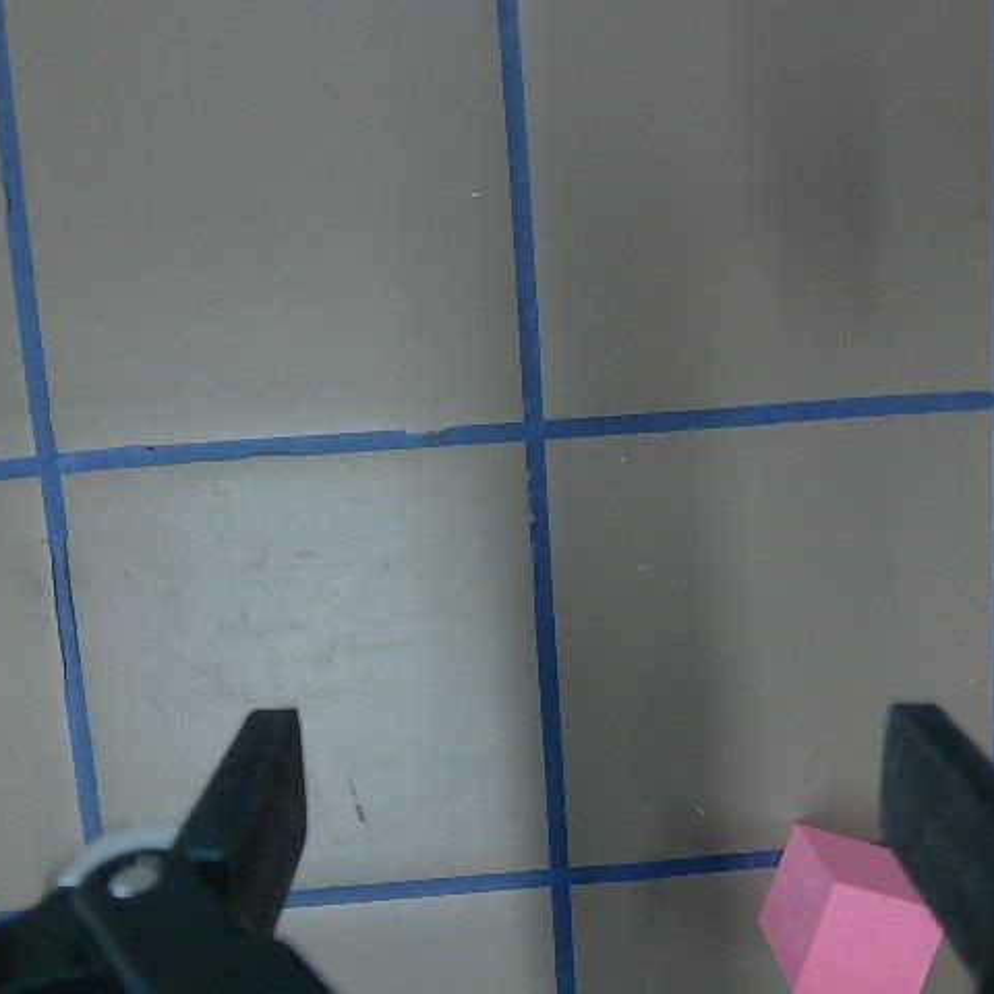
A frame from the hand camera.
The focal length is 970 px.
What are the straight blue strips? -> They look like lines of blue tape laid out in a grid.
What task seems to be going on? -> Possibly picking up a block
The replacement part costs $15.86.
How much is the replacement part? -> $15.86
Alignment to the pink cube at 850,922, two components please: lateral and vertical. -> 13.6 centimeters to the right and 21.9 centimeters down
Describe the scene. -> A dull grey surface is divided into squares by blue lines. Two dark gripper fingers reach in from the lower corners, with a pink block by the right one. A round white object is partly hidden behind the left one.
